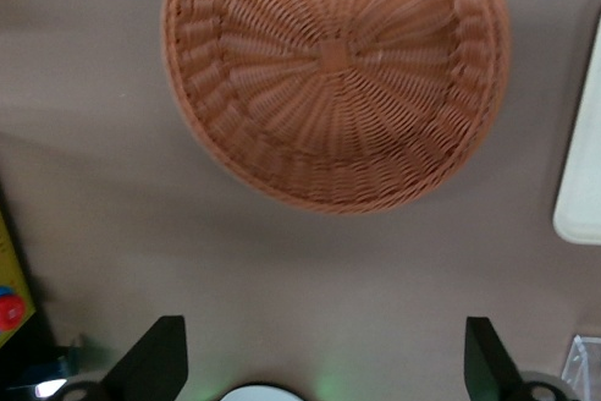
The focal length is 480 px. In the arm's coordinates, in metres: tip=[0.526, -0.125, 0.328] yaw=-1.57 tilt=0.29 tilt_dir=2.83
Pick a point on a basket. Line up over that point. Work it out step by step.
Basket: at (338, 39)
Going straight down, the gripper lands at: (380, 83)
Gap right in the image ≈ -0.038 m
Gap up in the image ≈ 0.041 m
Image right, in the arm's axes = (cos(yaw), sin(yaw)) = (cos(-1.57), sin(-1.57)) = (0.001, -1.000)
Image up, in the arm's axes = (-sin(yaw), cos(yaw)) = (1.000, 0.001)
Move = gap right × image right + gap up × image up = -0.038 × (0.001, -1.000) + 0.041 × (1.000, 0.001) = (0.041, 0.038) m
Goal = tip + move = (0.526, -0.125) + (0.041, 0.038) = (0.567, -0.087) m
Distance to move = √(0.041² + 0.038²) = 0.056 m
Lined up before the move (within 0.02 m)? 0.056 ≥ 0.02, so no
